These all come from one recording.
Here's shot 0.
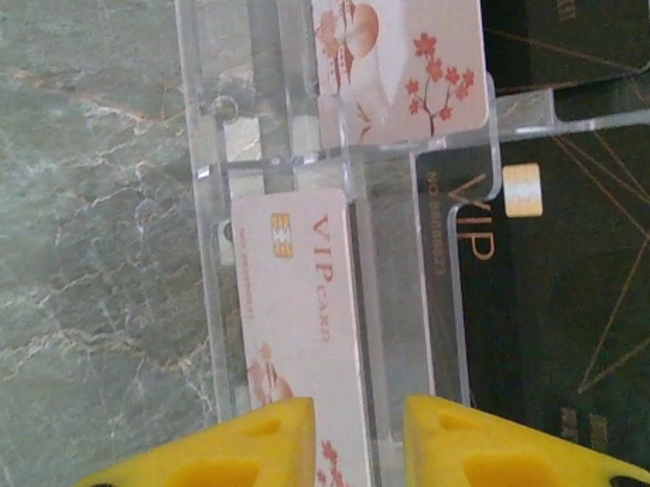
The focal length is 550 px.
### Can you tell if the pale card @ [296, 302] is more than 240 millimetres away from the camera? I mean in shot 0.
Nope.

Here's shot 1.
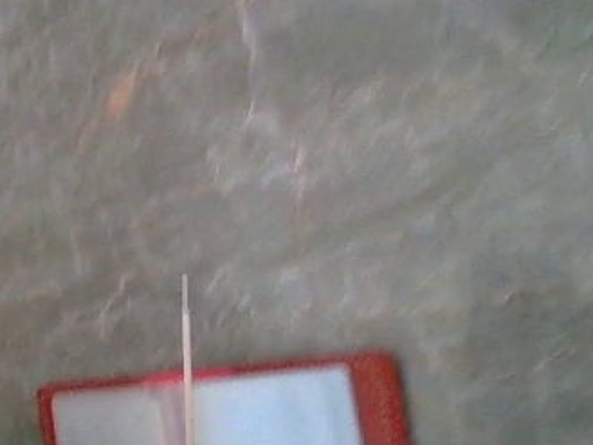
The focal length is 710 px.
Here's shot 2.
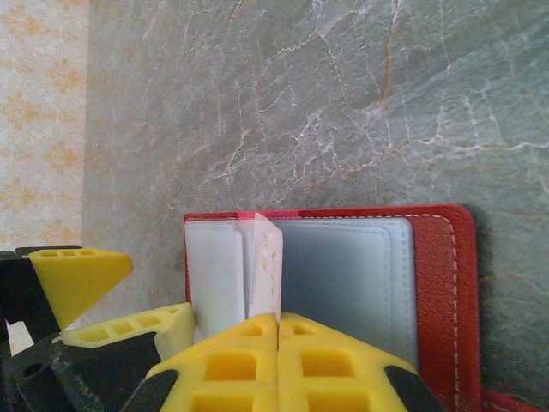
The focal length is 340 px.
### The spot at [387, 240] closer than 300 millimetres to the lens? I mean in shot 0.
Yep.

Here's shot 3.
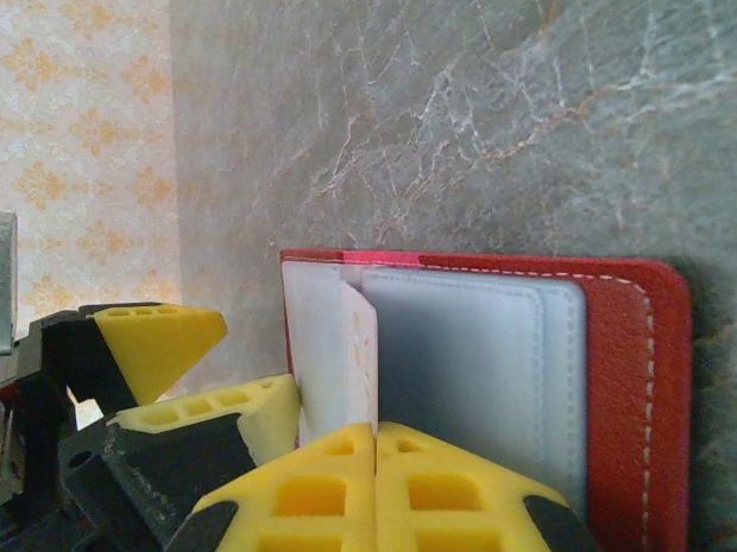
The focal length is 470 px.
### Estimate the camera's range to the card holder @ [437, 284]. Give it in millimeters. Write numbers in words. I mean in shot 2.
Seventy-five millimetres.

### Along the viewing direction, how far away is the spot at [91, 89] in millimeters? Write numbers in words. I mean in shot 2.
Five hundred thirty-seven millimetres.

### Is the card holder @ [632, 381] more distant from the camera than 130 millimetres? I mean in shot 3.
Nope.

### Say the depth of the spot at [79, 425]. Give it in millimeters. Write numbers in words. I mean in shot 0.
One hundred sixty-three millimetres.

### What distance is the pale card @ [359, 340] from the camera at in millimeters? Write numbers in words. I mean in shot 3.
One hundred thirteen millimetres.

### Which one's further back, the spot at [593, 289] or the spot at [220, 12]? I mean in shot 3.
The spot at [220, 12].

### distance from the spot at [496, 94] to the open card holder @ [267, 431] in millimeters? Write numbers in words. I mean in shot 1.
One hundred twenty-six millimetres.

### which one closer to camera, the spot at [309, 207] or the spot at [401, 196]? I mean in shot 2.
The spot at [401, 196].

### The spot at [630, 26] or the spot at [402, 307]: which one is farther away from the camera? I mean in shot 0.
The spot at [402, 307].

